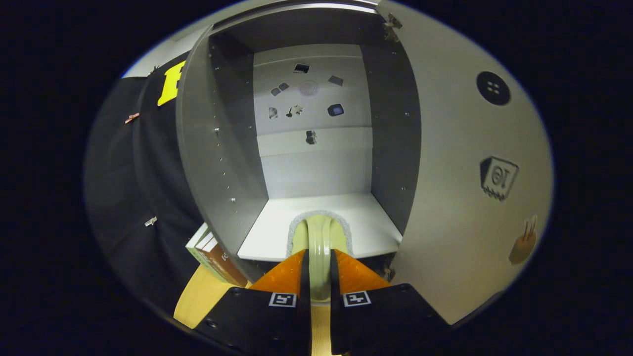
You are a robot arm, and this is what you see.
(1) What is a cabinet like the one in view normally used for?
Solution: It is used for storing things.
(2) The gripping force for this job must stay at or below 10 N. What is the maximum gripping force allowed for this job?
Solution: The maximum gripping force allowed is 10 N.
(3) Guess how far the spot at pixel 265,140 is from the lens. A rough figure will do.
Solution: 0.49 meters
(4) Which one's nearer, the spot at pixel 344,170 or the spot at pixel 212,250?
Solution: the spot at pixel 212,250
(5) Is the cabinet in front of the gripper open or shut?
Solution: Open
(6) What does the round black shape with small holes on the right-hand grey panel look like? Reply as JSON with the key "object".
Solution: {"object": "button"}
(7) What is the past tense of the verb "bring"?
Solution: Brought
(8) Now find how far the spot at pixel 296,288 is from the grey cabinet at 222,163. A rough figure will do.
Solution: 0.31 meters
(9) What's the depth to the grey cabinet at 222,163? A rough figure will do.
Solution: 0.29 meters
